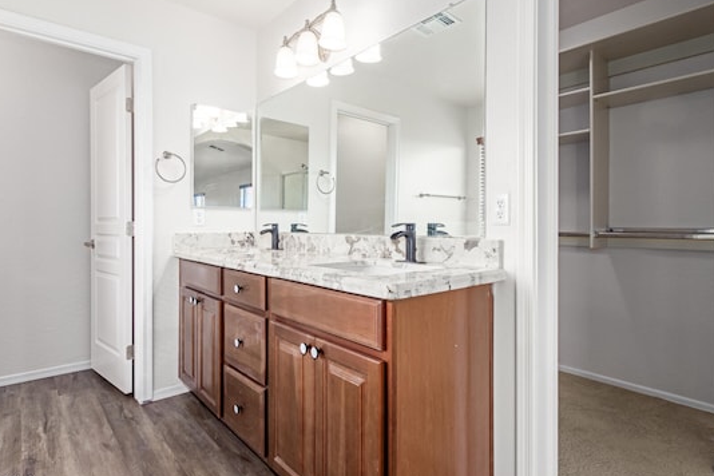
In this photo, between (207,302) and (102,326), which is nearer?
(207,302)

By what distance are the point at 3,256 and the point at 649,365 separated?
430cm

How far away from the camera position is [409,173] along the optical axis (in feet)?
6.27

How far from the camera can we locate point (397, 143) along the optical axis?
1.97m

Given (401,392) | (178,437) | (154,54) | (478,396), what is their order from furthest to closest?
(154,54)
(178,437)
(478,396)
(401,392)

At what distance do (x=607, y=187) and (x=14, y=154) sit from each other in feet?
13.3

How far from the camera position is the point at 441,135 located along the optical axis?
5.93 ft

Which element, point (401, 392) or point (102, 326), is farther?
point (102, 326)

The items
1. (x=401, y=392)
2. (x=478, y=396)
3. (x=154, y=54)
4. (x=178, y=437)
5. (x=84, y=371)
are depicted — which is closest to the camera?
(x=401, y=392)

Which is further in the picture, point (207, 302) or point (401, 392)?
point (207, 302)

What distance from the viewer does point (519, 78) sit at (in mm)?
1451

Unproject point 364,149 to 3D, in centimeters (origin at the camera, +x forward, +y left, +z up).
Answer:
(213, -4, 46)

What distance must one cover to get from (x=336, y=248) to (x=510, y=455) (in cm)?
125

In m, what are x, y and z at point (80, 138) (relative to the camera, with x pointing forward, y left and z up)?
(3.13, 2.04, 0.74)

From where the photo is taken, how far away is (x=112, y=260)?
2.75 metres

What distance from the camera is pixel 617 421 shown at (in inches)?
91.2

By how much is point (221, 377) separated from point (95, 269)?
1550 millimetres

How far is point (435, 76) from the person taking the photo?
71.7 inches

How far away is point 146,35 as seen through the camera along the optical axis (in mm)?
2562

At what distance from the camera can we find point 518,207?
1473mm

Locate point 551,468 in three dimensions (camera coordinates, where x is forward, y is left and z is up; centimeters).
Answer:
(146, -67, -79)

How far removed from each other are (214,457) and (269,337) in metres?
0.70

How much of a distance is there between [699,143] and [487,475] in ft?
7.58
